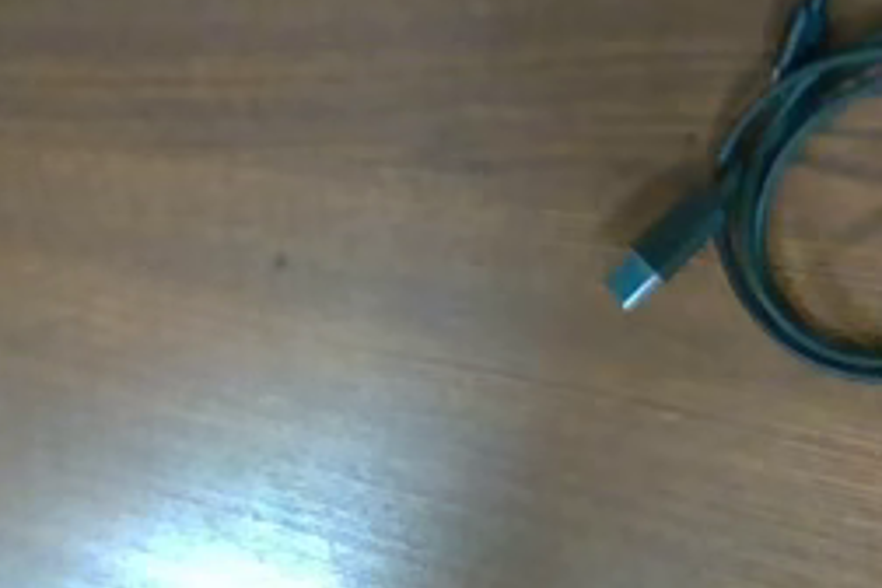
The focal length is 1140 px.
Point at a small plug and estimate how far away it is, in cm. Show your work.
Pixel: (687, 225)
Edges: (614, 293), (718, 200)
Apparent span = √((718 - 614)² + (293 - 200)²) = 140 px
Real span ≈ 3.7 cm
Depth = focal length · real span / apparent span = 1140 · 3.7 / 140 = 30.1 cm
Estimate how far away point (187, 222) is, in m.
0.424
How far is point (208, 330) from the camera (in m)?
0.429
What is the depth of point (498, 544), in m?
0.375
